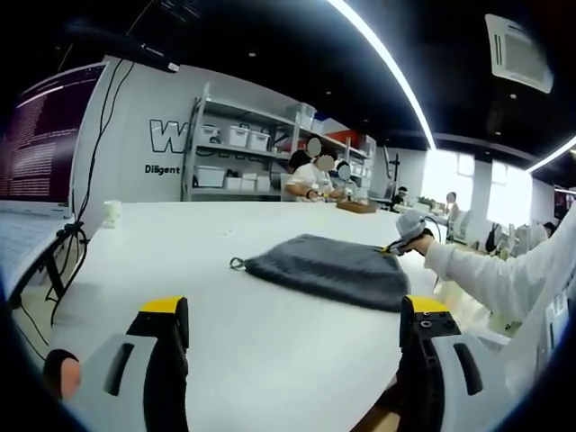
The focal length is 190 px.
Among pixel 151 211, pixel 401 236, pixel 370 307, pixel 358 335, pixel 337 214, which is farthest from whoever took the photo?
pixel 337 214

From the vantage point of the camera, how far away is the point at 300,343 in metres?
0.208

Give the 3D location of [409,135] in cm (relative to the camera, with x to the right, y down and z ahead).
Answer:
(344.8, -233.4, 442.3)

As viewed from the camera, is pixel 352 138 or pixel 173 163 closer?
pixel 173 163

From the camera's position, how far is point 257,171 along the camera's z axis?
3234mm

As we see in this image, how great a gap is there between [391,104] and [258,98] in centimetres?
266.4

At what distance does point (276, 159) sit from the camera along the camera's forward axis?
339.3cm

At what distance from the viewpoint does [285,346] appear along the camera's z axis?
0.202 meters

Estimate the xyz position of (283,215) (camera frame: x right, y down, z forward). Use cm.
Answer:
(-4.5, -0.1, 101.1)

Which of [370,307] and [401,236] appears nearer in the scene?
[370,307]

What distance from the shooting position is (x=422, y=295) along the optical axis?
32.6 centimetres

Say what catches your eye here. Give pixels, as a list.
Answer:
- monitor (41,135)
- small white cup (112,212)

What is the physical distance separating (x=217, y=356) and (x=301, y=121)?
324.1 cm

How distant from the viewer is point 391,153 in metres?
5.744

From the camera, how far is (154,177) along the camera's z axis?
2066 millimetres

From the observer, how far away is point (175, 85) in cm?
187.1

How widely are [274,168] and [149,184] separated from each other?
2.150 m

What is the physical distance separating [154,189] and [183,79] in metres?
1.656
